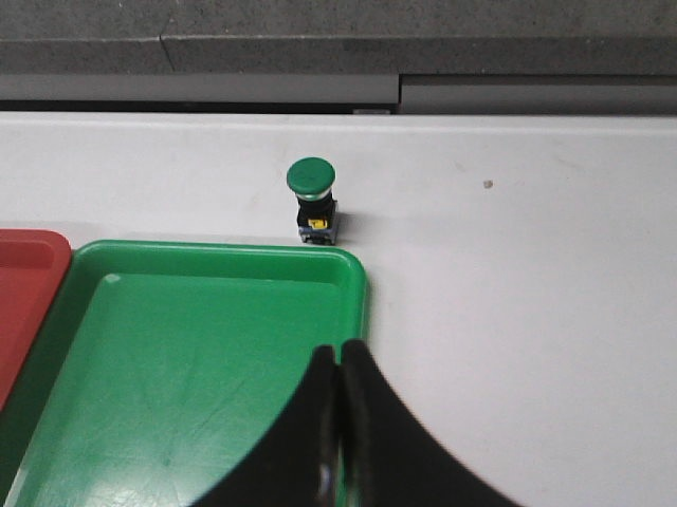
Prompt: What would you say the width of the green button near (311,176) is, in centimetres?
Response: 3.7

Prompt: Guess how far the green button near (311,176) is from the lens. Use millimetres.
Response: 400

